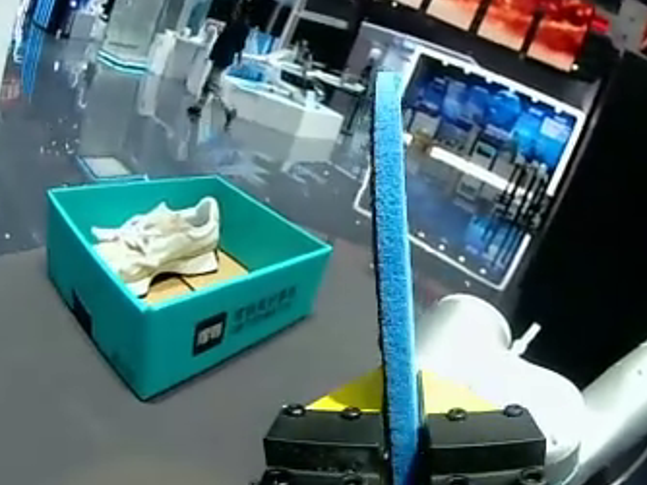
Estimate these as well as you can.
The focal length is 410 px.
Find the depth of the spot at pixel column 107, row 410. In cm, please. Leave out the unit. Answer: 41
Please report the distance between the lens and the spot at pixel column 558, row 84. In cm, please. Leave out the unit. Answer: 505
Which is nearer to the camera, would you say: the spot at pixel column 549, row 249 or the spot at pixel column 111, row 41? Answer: spot at pixel column 549, row 249
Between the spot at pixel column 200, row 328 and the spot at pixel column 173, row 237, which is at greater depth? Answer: spot at pixel column 173, row 237
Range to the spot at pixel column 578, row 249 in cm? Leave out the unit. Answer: 178
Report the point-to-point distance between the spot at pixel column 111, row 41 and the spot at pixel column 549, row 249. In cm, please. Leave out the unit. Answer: 612
